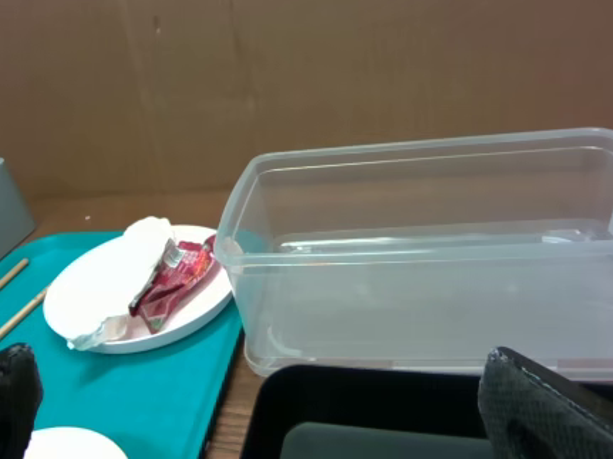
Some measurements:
To be placed on the teal tray at pixel [140, 397], does the round white plate at pixel [88, 274] have to go down or up in the frame? Return JSON. Answer: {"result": "down"}
Is the round white plate at pixel [88, 274] right or left of the gripper's fingertips from this viewpoint? Return JSON. Answer: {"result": "left"}
From the gripper, is the teal tray at pixel [140, 397] toward the right or left edge of the image? Return JSON. Answer: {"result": "left"}
Does pushing the gripper 5.1in ahead make its fingertips overshoot the round white plate at pixel [88, 274]? Return JSON. Answer: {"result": false}
